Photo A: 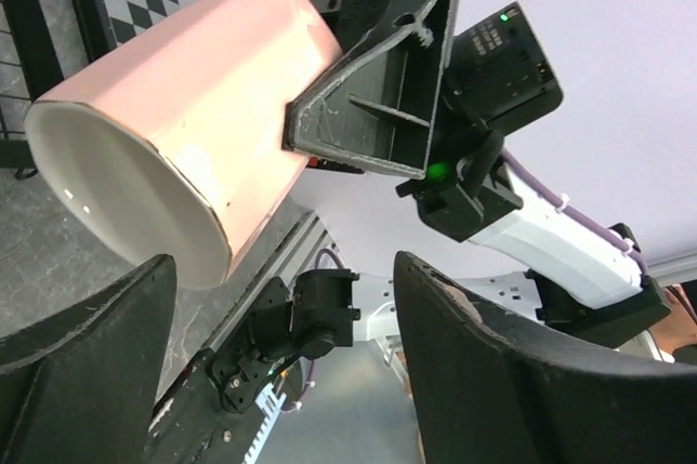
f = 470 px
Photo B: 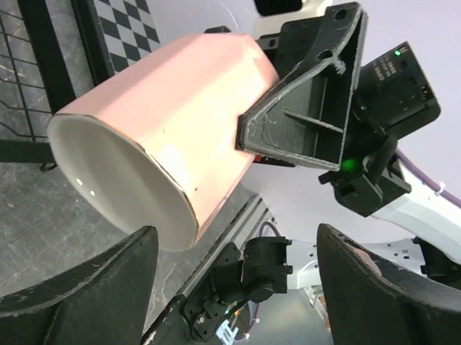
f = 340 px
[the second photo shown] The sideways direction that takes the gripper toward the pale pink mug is left.
